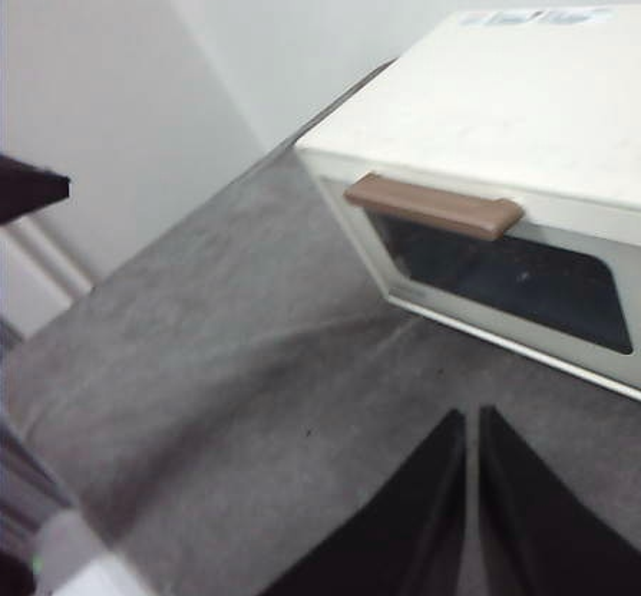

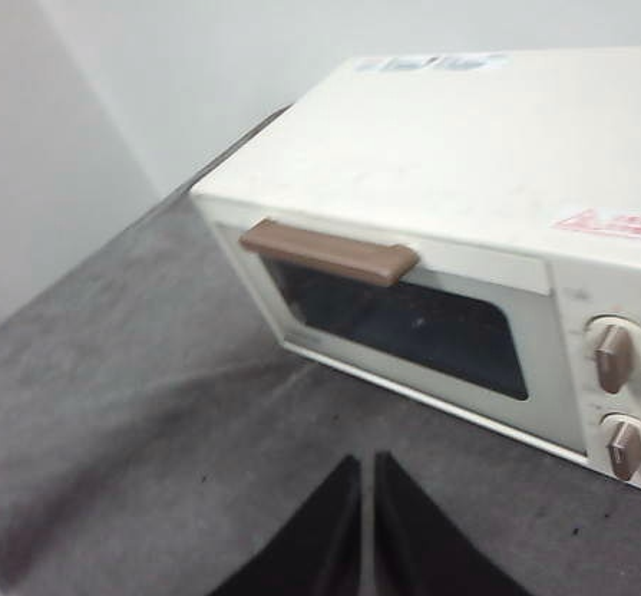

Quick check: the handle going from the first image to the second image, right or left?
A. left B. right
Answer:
A
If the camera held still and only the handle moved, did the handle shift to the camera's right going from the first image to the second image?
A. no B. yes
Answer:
A
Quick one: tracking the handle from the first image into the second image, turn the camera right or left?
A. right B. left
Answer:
B
